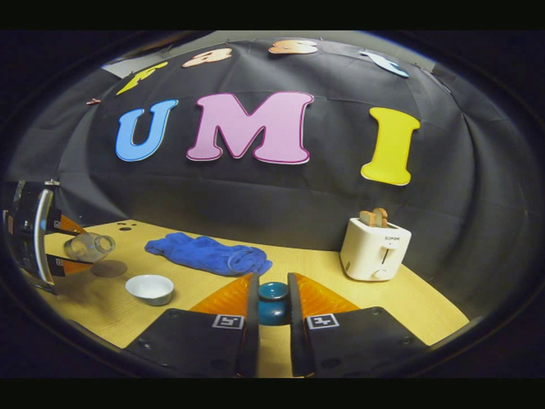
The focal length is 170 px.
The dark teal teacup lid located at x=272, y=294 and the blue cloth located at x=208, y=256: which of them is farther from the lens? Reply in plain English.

Checking the dark teal teacup lid located at x=272, y=294 against the blue cloth located at x=208, y=256, the farther from the camera turns out to be the blue cloth.

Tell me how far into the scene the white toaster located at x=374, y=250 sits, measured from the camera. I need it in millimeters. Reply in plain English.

Looking through the camera, the white toaster located at x=374, y=250 is about 306 mm away.

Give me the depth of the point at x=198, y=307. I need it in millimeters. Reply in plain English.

The point at x=198, y=307 is at a depth of 74 mm.

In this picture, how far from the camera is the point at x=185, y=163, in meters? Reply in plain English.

In camera coordinates, the point at x=185, y=163 has a depth of 0.486 m.

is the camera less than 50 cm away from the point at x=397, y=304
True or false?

true

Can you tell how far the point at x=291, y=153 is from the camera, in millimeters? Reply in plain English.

The distance from the camera to the point at x=291, y=153 is 446 mm.

